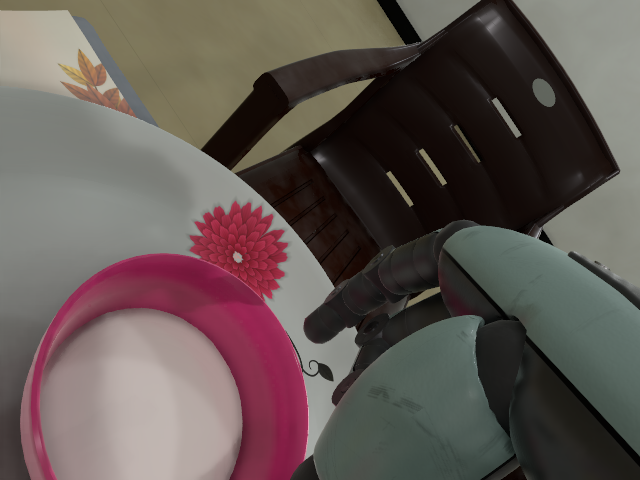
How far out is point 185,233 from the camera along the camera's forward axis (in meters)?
0.270

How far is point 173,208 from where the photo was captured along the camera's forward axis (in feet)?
0.892

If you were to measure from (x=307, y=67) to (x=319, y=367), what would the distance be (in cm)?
52.0

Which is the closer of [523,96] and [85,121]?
[85,121]

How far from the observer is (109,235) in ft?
0.777

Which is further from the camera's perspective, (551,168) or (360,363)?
(551,168)

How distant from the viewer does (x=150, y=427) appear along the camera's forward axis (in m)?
0.184

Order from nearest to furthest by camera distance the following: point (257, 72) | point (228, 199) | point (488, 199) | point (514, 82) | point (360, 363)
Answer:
point (360, 363) < point (228, 199) < point (514, 82) < point (488, 199) < point (257, 72)

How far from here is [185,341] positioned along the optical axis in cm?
21.1

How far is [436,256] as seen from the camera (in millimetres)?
123

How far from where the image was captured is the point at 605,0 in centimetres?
270.5

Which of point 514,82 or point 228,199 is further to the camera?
point 514,82

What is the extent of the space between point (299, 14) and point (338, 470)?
2.484m

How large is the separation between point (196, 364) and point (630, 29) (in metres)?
3.245

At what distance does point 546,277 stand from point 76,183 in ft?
0.721

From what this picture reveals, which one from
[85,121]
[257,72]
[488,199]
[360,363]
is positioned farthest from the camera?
[257,72]

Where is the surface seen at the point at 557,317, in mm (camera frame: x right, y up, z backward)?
(33, -11, -71)

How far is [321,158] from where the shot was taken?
1060 mm

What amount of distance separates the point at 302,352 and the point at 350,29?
2.685 m

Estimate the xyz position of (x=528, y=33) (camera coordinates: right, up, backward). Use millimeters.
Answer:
(383, 379, -922)

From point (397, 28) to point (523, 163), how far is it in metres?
2.579

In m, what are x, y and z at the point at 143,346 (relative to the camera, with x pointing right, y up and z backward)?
(-0.069, -0.042, -0.196)

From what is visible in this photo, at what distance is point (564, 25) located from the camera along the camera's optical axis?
2.830m
